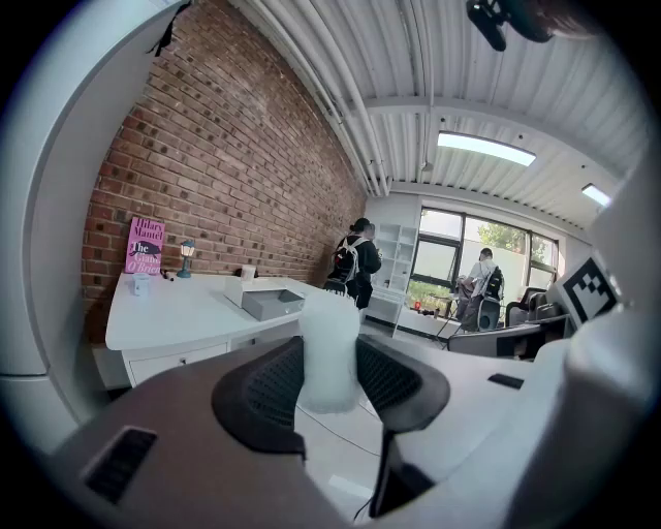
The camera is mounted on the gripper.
Q1. What is the depth value of the spot at (401, 245)?
[a] 9 ft [b] 12 ft [c] 17 ft
A1. a

Q2. Estimate the true distance between the spot at (351, 195) and the spot at (401, 245).
[a] 2 ft [b] 8 ft [c] 1 ft [d] 4 ft
A2. d

Q3. What is the distance between the camera and the spot at (440, 335)?
[a] 4 ft [b] 8 ft
A3. b

Q4. Tell me how far into the scene the spot at (443, 175) sits, measured from the camera.
[a] 11 ft [b] 7 ft [c] 16 ft [d] 24 ft
A4. b

